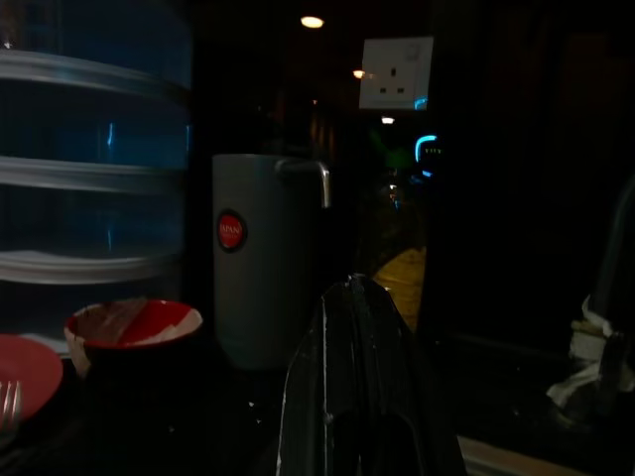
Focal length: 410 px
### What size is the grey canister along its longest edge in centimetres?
24.0 cm

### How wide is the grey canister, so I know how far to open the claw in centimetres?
11.2 cm

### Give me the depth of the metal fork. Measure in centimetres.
36.0 cm

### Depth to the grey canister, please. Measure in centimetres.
43.3 cm

